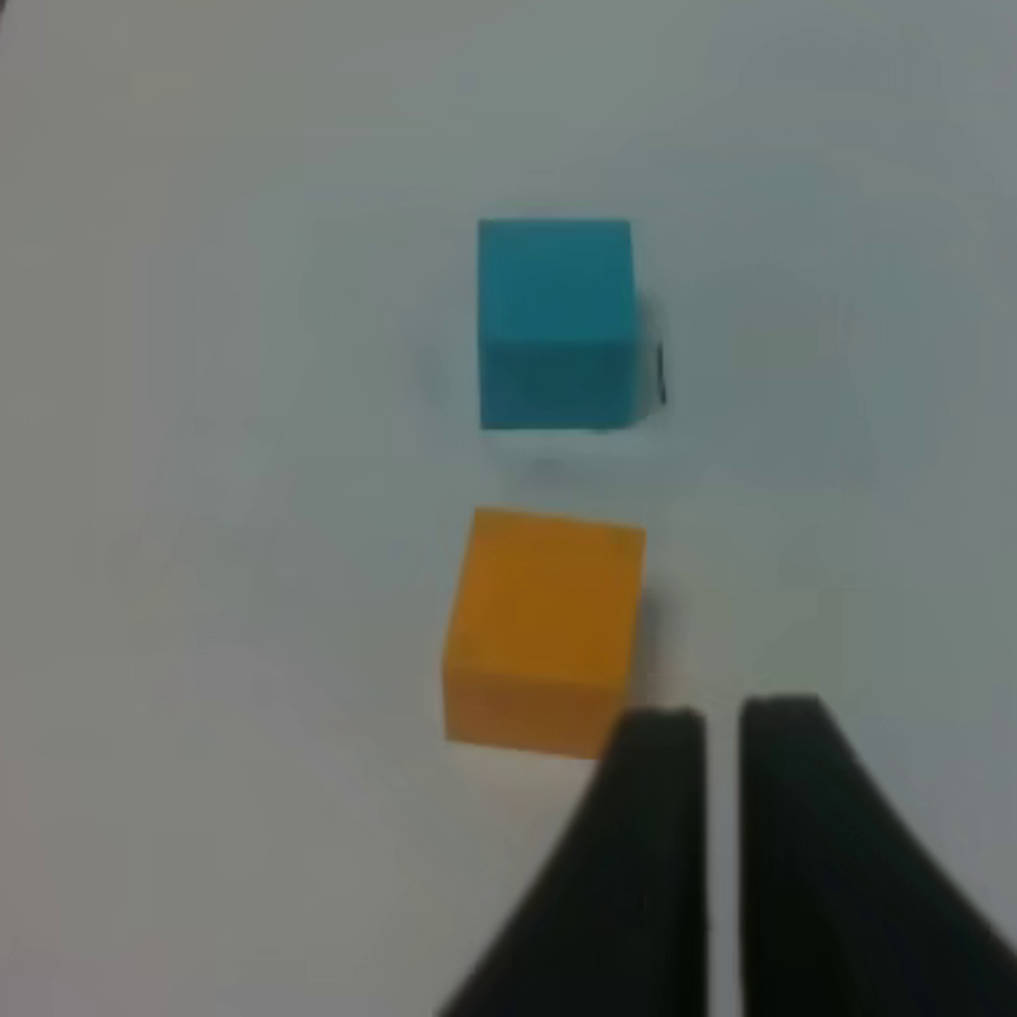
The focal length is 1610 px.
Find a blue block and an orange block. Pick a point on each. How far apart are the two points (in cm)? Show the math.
Blue block: pixel (559, 323), depth ≈ 40.7 cm
Orange block: pixel (543, 629), depth ≈ 35.5 cm
Offset across the image ≈ 6.9 cm
Depth offset = 40.7 - 35.5 = 5.2 cm
Distance = √(offset across the image² + depth offset²) = √(6.9² + 5.2²) = 8.6 cm
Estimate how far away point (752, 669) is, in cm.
39.6
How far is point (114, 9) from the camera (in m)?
0.522
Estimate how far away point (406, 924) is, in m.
0.354
